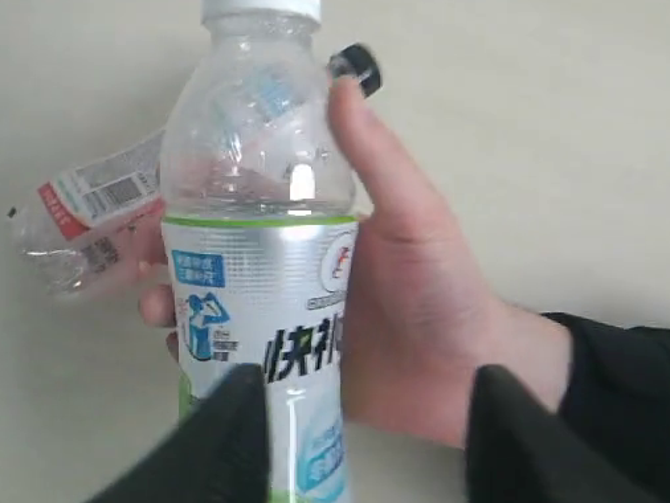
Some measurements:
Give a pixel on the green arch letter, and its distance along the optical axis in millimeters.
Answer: I'd need a view that shows the green arch letter, and this one doesn't.
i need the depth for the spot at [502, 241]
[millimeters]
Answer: That's 400 millimetres.
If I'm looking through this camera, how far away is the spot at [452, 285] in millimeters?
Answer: Around 206 millimetres.
